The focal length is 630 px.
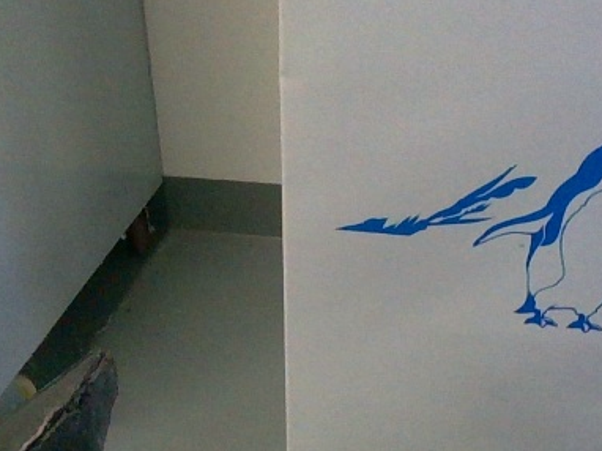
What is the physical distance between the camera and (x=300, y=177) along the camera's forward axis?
37.9 centimetres

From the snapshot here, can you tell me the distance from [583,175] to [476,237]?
0.07 m

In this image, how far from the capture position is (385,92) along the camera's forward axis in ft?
1.12

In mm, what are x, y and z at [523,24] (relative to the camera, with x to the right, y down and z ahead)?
(110, -99, 310)

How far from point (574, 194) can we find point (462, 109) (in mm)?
80

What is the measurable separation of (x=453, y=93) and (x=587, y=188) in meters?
0.09

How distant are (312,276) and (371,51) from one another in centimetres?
15.1

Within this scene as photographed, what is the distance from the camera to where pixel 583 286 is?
1.236 feet

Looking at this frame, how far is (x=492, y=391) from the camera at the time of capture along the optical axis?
42.9cm

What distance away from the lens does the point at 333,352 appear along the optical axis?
440 millimetres

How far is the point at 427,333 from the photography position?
416 millimetres

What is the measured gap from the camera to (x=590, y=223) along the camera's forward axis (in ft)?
1.17

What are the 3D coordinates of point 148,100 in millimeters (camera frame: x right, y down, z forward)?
(-237, -194, 988)

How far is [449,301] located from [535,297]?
5.2 centimetres

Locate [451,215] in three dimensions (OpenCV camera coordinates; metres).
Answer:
(0.088, -0.006, 0.369)

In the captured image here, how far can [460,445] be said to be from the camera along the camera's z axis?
1.515 ft

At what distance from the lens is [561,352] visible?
1.320 feet

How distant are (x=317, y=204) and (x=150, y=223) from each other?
73.1 cm
